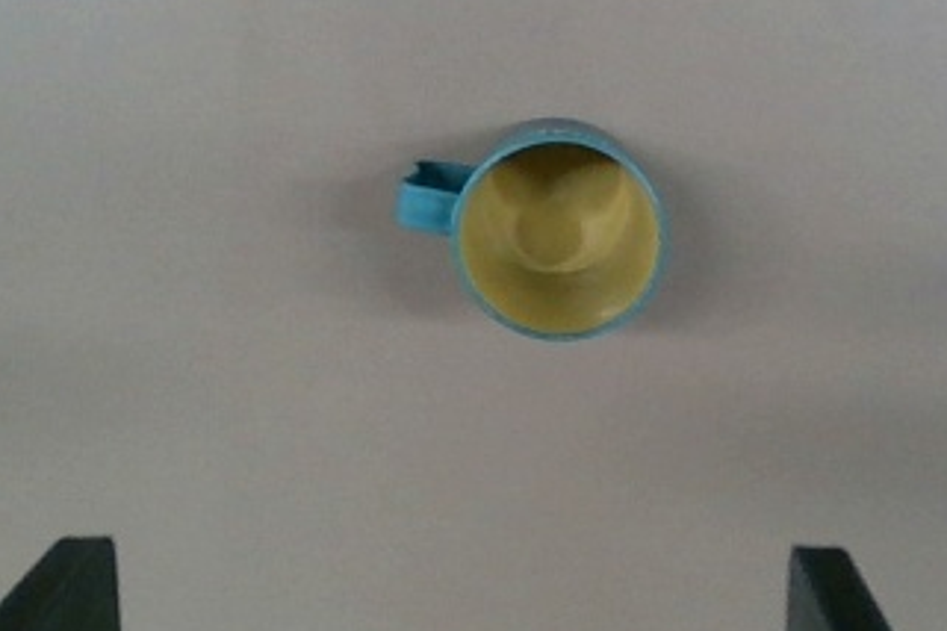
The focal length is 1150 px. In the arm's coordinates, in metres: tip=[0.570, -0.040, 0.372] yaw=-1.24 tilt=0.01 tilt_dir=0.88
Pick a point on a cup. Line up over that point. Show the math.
Cup: pixel (562, 231)
Spot straight below the gripper: (510, 196)
Gap right in the picture ~ 0.024 m
Gap up in the picture ~ -0.017 m
Picture right, in the arm's axes = (cos(yaw), sin(yaw)) = (cos(-1.24), sin(-1.24)) = (0.325, -0.946)
Picture up, in the arm's axes = (-sin(yaw), cos(yaw)) = (0.946, 0.325)
Move = gap right * picture right + gap up * picture up = 0.024 * (0.325, -0.946) + (-0.017) * (0.946, 0.325) = (-0.008, -0.028) m
New position = tip + move = (0.570, -0.040) + (-0.008, -0.028) = (0.562, -0.068) m
Length of the move = sqrt((-0.008)**2 + (-0.028)**2) = 0.029 m
Lined up to begin with (within 0.02 m)? 0.029 >= 0.02, so no
